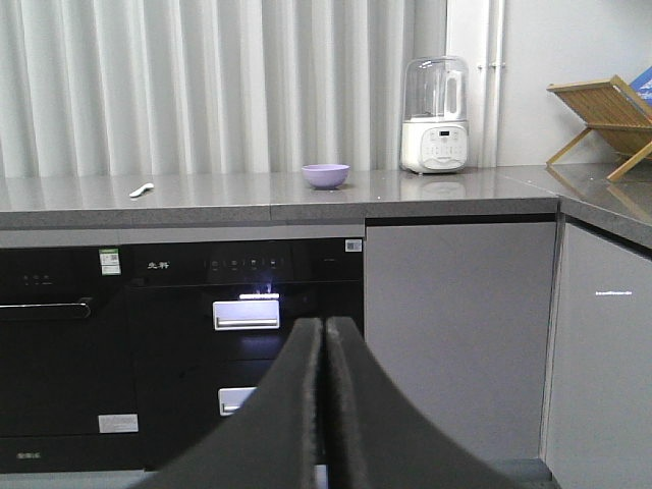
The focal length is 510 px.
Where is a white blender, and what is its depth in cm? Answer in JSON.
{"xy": [435, 126], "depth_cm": 156.6}
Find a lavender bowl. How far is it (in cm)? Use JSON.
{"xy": [320, 175], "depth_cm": 134.6}
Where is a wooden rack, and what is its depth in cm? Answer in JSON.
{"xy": [612, 109], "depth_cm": 144.1}
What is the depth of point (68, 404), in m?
1.304
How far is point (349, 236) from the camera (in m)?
1.217
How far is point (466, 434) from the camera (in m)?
1.350
